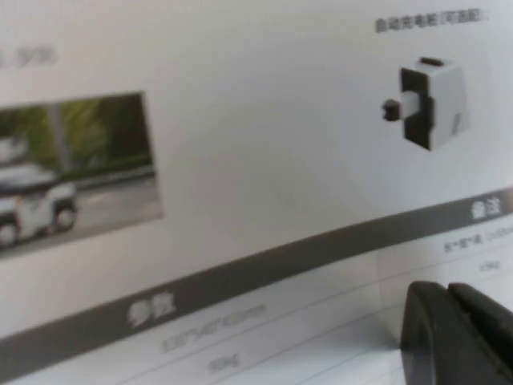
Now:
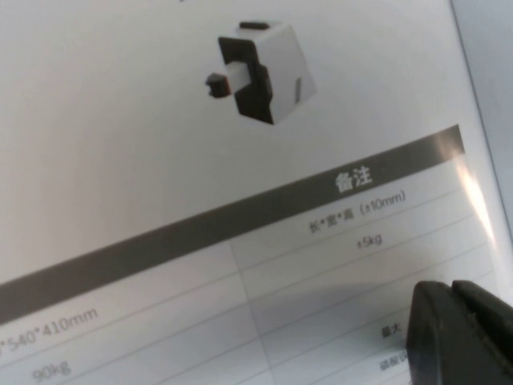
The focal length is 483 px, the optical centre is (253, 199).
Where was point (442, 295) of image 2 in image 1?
on the gripper
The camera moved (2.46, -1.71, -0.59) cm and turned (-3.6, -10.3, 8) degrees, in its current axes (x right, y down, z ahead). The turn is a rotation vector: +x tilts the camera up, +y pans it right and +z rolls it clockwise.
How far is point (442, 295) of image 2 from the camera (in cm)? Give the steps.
Same point in image 1: it moves with the camera, so can't triangulate
Estimated depth ≈ 10.3 cm
